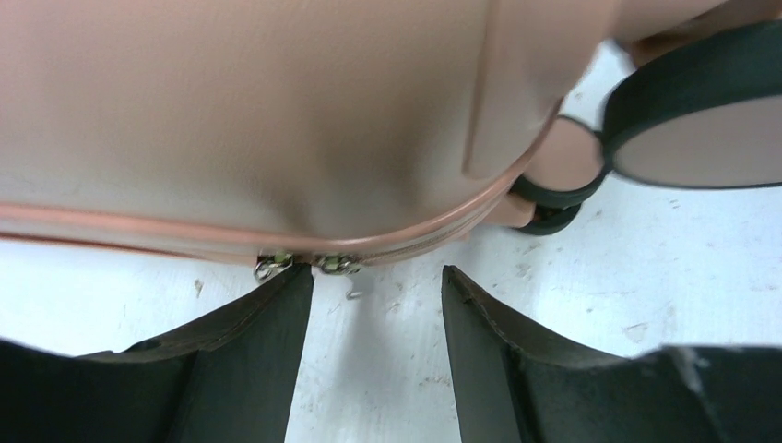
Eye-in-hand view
(1) How far does the black-rimmed wheel at (701, 120) sit to either side of the jaws, in cm?
Solution: right 6.6
(2) I need to know whether the suitcase at (258, 120) is less than 6.4 centimeters from the hand's fingertips.
Solution: no
(3) Could you estimate how far the black-rimmed wheel at (701, 120) is from the camera, in cm?
Solution: 7.6
